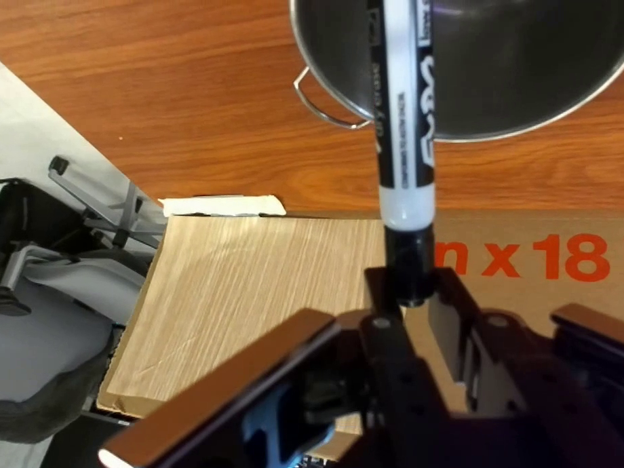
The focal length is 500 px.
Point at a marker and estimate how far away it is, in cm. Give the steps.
Location: (395, 58)
Opposite edges: (377, 154), (433, 151)
Size in pixels = √((433 − 377)² + (154 − 151)²) = 56 px
Actual size ≈ 1.6 cm
Distance from the camera = focal length × actual size / size in pixels = 500 × 1.6 / 56 = 14.3 cm
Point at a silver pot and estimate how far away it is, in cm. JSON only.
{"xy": [530, 55], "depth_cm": 17.2}
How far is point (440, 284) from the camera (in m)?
0.16
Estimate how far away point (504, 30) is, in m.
0.18
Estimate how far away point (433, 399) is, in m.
0.09
